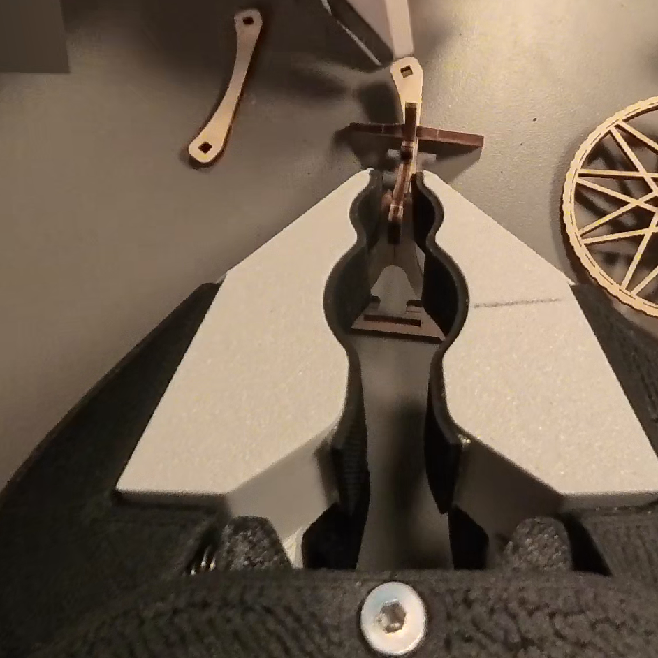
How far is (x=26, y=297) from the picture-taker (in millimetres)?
170

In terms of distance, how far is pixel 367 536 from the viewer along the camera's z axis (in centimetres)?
14.5

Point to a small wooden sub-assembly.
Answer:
[399,196]

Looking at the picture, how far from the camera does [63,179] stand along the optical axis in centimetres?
17.6

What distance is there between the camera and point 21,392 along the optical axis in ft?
0.54

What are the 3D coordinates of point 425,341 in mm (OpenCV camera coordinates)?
(27, 2, 151)

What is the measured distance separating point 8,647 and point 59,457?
0.81 inches

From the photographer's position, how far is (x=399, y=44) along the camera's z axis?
0.15 meters

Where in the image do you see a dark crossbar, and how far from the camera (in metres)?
[447,138], 0.153 metres

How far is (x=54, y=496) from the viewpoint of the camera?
0.07 metres

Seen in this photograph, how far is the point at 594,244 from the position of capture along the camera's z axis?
144mm

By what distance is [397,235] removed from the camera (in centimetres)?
15.1

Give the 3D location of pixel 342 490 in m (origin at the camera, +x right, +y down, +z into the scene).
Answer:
(0.005, 0.036, 0.143)
